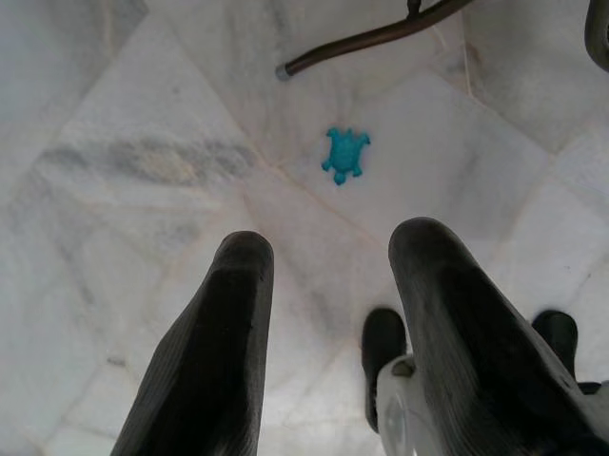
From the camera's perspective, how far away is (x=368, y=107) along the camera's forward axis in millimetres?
650

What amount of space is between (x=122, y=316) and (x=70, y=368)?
12.5 centimetres

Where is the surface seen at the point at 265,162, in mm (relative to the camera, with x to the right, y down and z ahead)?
(-70, -107, 658)

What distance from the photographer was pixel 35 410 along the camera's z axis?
26.46 inches

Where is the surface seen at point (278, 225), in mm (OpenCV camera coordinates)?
(-49, -3, 653)

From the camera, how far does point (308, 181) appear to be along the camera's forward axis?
0.651 meters

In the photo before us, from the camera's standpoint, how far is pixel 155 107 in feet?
2.221

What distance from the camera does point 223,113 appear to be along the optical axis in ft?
2.188

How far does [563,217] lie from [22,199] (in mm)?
912

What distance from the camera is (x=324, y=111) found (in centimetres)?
65.4

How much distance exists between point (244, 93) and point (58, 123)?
334 mm

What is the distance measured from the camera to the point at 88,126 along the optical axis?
0.687 m

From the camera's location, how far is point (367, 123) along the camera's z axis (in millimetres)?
649

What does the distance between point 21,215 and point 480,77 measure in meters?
0.815

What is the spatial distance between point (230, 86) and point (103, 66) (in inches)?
9.17

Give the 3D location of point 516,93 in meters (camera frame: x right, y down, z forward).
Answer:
(0.339, -0.218, 0.642)

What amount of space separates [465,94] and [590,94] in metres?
0.197

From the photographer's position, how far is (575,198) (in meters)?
0.631
